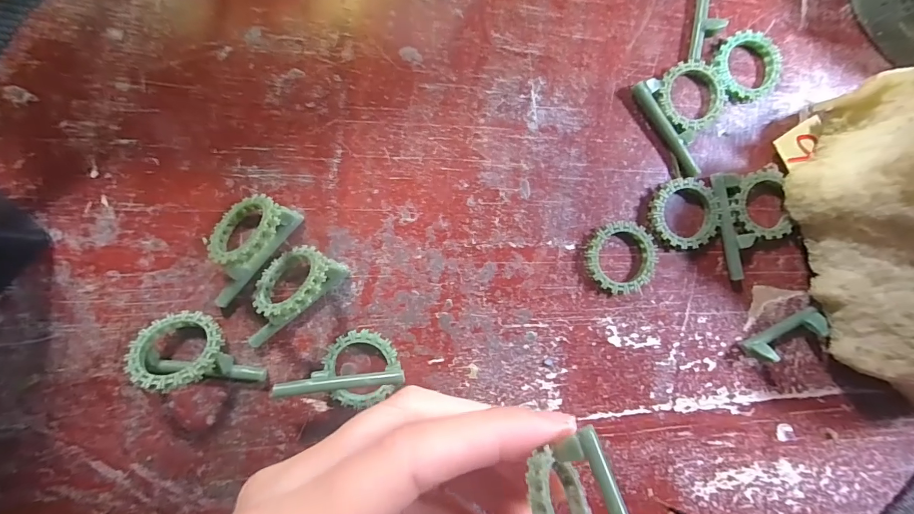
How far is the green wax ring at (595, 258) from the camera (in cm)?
14.8
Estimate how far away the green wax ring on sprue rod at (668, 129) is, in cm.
15.2
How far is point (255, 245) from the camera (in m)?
0.121
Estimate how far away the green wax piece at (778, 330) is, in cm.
14.9
